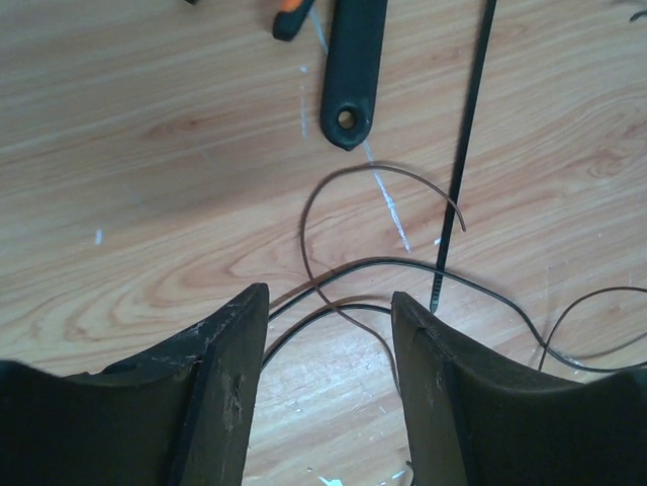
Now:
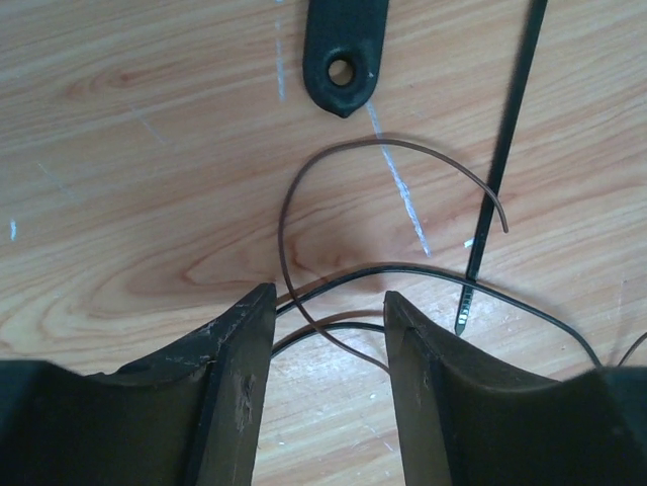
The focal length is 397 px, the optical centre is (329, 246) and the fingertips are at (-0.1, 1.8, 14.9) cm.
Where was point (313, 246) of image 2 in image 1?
[325, 245]
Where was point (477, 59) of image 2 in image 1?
[438, 110]
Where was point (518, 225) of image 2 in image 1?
[471, 227]
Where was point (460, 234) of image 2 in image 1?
[431, 234]
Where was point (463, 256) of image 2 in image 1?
[434, 251]
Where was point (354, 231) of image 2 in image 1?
[355, 233]
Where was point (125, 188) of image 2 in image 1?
[186, 204]
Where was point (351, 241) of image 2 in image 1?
[353, 241]
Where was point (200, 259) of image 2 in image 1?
[240, 257]
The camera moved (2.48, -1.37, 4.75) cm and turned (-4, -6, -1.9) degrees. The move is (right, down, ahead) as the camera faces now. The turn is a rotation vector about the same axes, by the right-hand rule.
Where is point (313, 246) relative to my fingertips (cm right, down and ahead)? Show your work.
Same point in image 1: (325, 245)
Lens distortion: small
Without the rotation = (325, 245) rotated by (4, 6, 1.9) degrees = (367, 218)
Shift in x = 367 - 313 = 54 px
Pixels from centre = 367 - 329 = 38 px
Depth = (focal length * move right - pixels from centre * move ahead) / shift = (397 * 2.48 - 38 * 4.75) / 54 = (984.56 - 180.5) / 54 = 804.06 / 54 = 14.9 cm
Right of the camera = (x - centre x) * depth / focal length = (313 - 329) * 14.9 / 397 = -0.6 cm
Down from the camera = (y - centre y) * depth / focal length = (246 - 246) * 14.9 / 397 = 0.0 cm
From the fingertips = (right, down, depth) - fingertips = (-0.6, 0.0, 14.9) - (-0.1, 1.8, 14.9) = (-0.5, -1.8, 0.0) cm
Would the fingertips close on that exact spot? maybe
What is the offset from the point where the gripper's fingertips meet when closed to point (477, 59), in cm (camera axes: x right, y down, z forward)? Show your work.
Same point in image 1: (438, 110)
Lens distortion: small
Without the rotation = (438, 110) rotated by (4, 6, 1.9) degrees = (493, 77)
Shift in y = 77 - 59 = 18 px
Pixels from centre = 77 - 246 = -169 px
Depth = (focal length * move down - pixels from centre * move ahead) / shift = (397 * (-1.37) - (-169) * 4.75) / 18 = (-543.89 - (-802.75)) / 18 = 258.86 / 18 = 14.4 cm
Right of the camera = (x - centre x) * depth / focal length = (477 - 329) * 14.4 / 397 = 5.4 cm
Down from the camera = (y - centre y) * depth / focal length = (59 - 246) * 14.4 / 397 = -6.8 cm
From the fingertips = (right, down, depth) - fingertips = (5.4, -6.8, 14.4) - (-0.1, 1.8, 14.9) = (5.5, -8.6, -0.5) cm
Would the fingertips close on that exact spot? no
